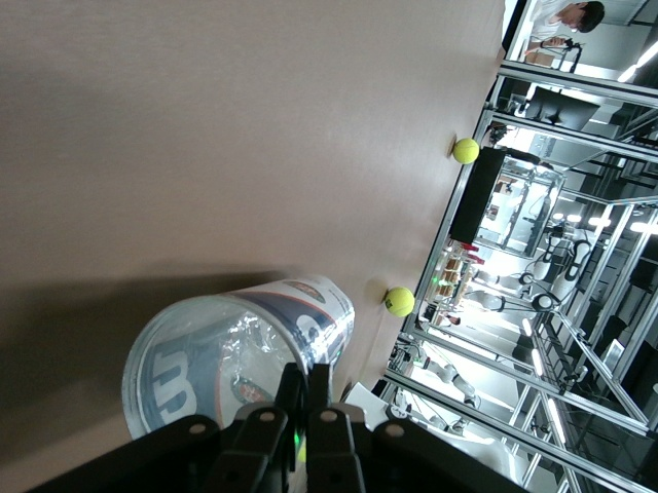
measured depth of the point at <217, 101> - 191 mm
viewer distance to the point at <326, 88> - 289 mm
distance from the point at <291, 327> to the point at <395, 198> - 495 mm
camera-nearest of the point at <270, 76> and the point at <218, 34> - the point at <218, 34>
